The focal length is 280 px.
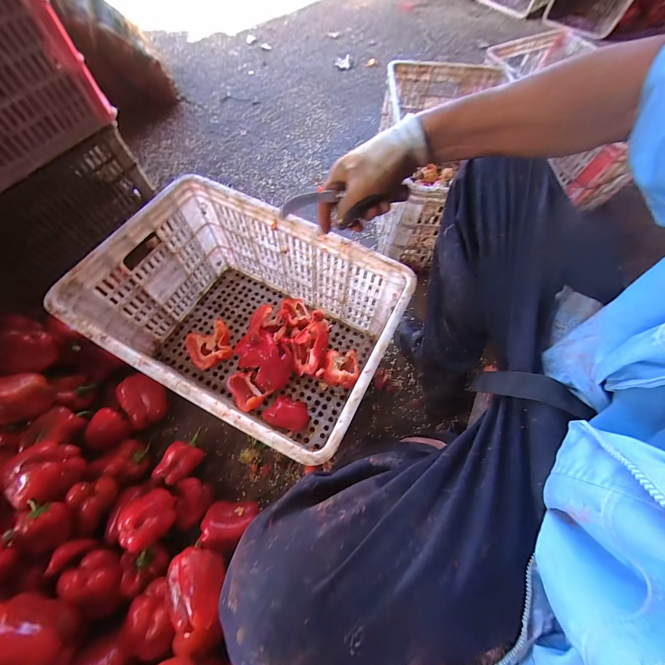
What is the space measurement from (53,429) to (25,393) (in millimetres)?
82

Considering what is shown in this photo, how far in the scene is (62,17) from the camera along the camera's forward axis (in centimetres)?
75.1

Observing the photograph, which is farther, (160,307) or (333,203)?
(160,307)

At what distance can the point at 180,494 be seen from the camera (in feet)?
1.699

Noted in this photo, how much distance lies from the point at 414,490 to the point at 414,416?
1.355ft

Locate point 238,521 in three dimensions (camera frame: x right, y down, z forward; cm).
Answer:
(-17.0, 34.2, 50.9)

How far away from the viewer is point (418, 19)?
2.717 ft

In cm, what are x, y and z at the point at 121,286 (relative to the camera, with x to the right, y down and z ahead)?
(-39.9, -8.7, 53.1)

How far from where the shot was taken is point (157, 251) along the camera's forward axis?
0.564 meters

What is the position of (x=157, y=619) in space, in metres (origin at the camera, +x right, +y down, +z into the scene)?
(-0.271, 0.443, 0.435)

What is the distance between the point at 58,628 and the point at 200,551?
190mm

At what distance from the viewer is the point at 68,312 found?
43.4cm

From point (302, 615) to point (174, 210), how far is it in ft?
2.089

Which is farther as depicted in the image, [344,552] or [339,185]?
[339,185]

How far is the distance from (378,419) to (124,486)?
1.746 ft

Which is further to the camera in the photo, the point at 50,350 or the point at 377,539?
the point at 50,350

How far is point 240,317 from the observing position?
0.714 m

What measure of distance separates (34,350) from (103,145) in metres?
0.447

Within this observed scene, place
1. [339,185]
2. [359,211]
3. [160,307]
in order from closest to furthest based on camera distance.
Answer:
[339,185] → [359,211] → [160,307]

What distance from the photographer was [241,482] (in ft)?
1.920

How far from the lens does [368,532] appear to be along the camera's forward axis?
22.7cm

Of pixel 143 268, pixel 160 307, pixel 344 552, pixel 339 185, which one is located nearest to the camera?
pixel 344 552

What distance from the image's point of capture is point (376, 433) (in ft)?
2.106
